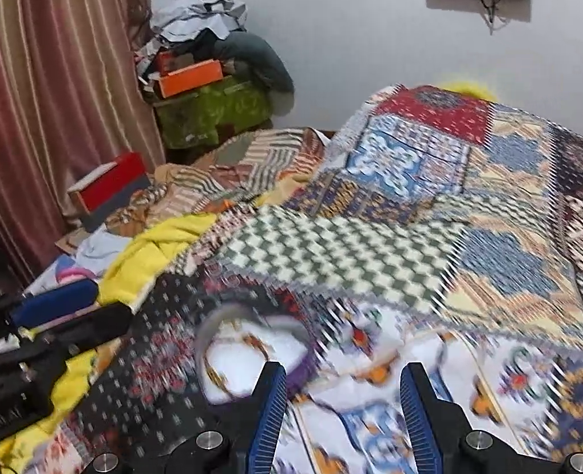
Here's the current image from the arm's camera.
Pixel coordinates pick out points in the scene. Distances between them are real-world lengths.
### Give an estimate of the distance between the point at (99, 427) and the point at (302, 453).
approx. 208 mm

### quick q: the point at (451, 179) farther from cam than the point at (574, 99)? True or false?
false

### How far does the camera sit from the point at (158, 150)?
approx. 1764 mm

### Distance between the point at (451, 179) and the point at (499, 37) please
approx. 965 mm

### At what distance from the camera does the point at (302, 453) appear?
approx. 216 mm

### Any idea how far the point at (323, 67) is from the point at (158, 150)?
approx. 935 mm

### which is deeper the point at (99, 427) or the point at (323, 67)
the point at (323, 67)

